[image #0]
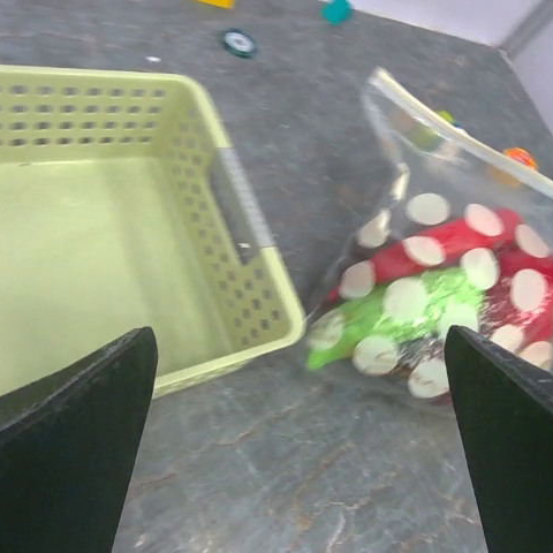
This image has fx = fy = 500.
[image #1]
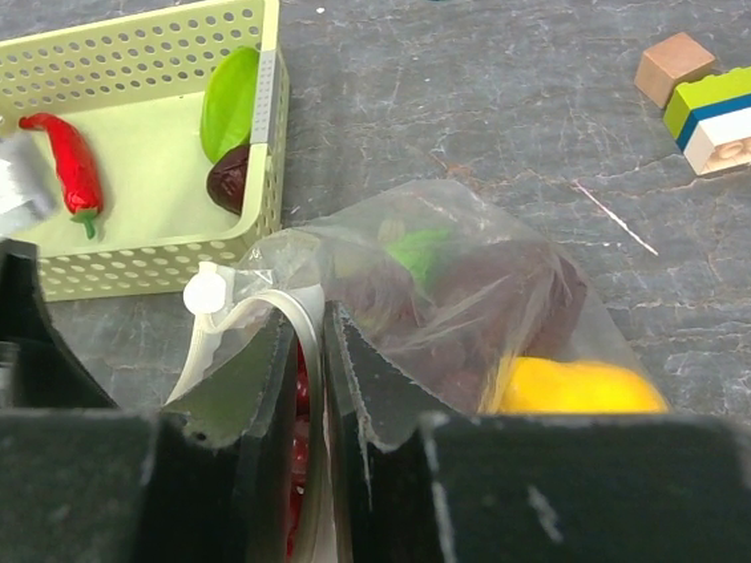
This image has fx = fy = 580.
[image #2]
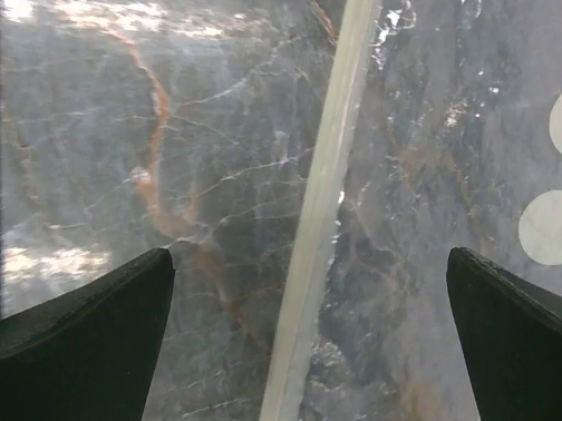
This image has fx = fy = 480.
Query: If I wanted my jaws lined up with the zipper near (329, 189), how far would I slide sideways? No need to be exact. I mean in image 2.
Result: 7 millimetres right
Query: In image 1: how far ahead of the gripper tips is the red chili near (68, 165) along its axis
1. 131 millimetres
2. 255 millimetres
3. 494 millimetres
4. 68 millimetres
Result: 2
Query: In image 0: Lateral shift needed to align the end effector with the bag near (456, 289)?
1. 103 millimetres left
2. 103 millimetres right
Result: 2
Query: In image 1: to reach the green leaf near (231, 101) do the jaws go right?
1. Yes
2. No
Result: 2
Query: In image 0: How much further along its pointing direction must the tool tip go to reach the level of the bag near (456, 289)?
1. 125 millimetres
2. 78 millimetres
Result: 1
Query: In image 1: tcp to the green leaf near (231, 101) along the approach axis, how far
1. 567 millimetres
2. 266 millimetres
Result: 2
